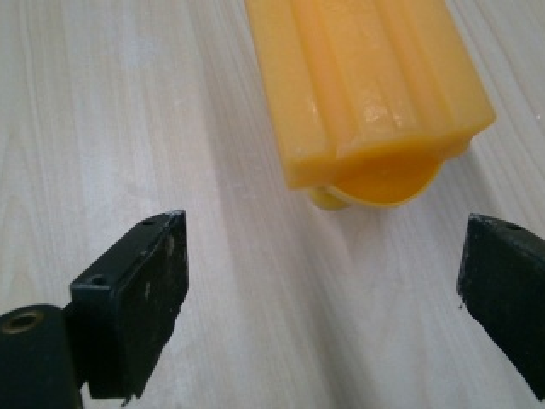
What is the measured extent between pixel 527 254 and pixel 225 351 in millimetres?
144

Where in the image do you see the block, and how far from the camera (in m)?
(365, 84), 0.122 m

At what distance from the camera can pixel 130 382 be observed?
69mm

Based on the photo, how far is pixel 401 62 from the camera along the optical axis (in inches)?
4.92

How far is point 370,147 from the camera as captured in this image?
0.117 metres

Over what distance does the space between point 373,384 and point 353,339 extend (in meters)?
0.021

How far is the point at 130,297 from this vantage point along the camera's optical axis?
68mm

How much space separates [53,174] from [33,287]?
0.207 ft

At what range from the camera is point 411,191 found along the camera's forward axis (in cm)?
13.8

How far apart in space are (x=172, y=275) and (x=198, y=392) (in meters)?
0.114

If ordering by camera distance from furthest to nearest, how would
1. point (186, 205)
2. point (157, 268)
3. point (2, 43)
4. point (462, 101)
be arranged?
point (2, 43), point (186, 205), point (462, 101), point (157, 268)

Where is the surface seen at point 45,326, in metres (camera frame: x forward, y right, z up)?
(0.062, -0.037, -0.020)

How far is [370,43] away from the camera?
12.8 centimetres

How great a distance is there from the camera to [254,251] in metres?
0.194

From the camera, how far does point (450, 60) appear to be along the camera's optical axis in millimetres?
124

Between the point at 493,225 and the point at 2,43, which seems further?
the point at 2,43

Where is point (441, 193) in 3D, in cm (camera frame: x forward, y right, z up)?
(19.8, 9.3, 0.6)

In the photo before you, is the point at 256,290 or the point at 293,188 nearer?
the point at 293,188
